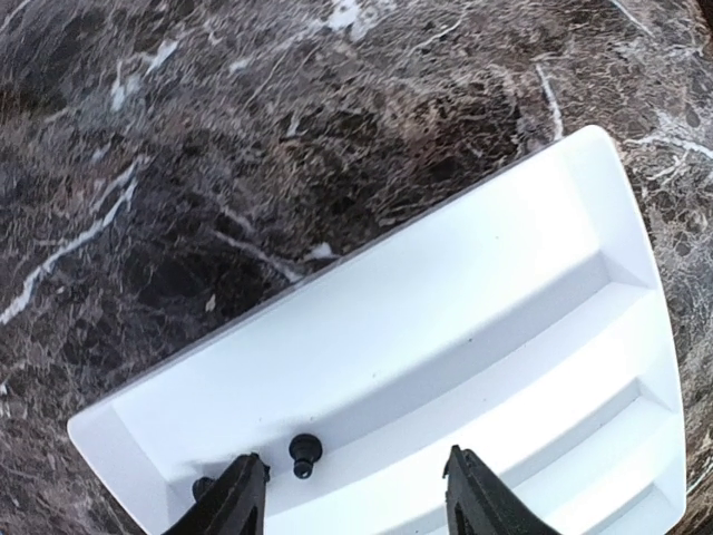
From the lens, point 605,394 is about 17 cm away.
The photo places point 51,334 at a depth of 16 cm.
From the lens, point 497,119 is about 16 cm away.
The distance from the camera to point 68,207 is 16 cm.
distance from point 125,383 to point 497,119 is roughly 22 cm
In this image, the depth of point 125,383 is roughly 17 cm.
